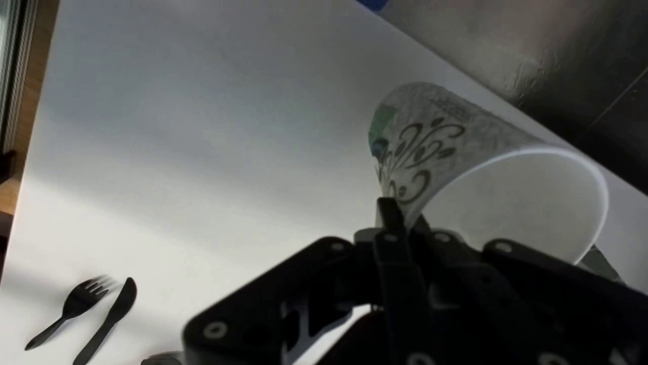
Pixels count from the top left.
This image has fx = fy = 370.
[request] Checking: how far is the surface at (357, 141) from my camera right now? No need to be exact.
[reply] 28 centimeters
[request] Which is the more faraway one, the cup located at (450, 137) or the surface at (245, 154)?
[reply] The surface at (245, 154)
[request] What's the additional depth of the surface at (183, 141) compared with the surface at (383, 226)? No need to be exact.
[reply] 14 centimeters
[request] How much distance separates the camera from the surface at (136, 207)? No need to be exact.
[reply] 31 centimeters
[request] How far does the cup located at (450, 137) sit from the surface at (192, 199)? No need to be exact.
[reply] 22 centimeters
[request] Distance from the surface at (115, 119) to the surface at (357, 141)? No need to be exact.
[reply] 18 centimeters
[request] How far off is the surface at (115, 119) from whoever took this picture? No need to be exact.
[reply] 27 centimeters
